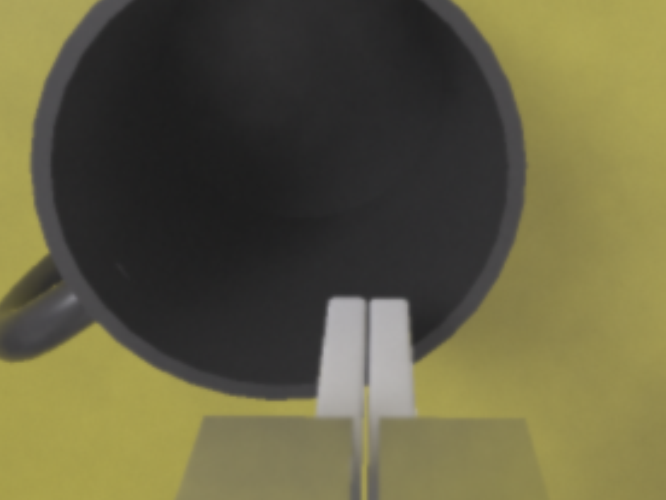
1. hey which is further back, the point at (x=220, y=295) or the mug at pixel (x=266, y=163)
the mug at pixel (x=266, y=163)
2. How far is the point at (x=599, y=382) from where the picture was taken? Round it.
around 10 in
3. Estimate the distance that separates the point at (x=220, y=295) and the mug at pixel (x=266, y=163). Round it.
around 2 in
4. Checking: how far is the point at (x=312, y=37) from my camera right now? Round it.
around 8 in
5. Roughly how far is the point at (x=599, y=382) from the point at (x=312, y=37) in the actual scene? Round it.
around 5 in
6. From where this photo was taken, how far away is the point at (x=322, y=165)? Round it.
around 9 in
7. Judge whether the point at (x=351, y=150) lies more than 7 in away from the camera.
yes
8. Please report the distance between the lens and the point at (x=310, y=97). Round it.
around 9 in
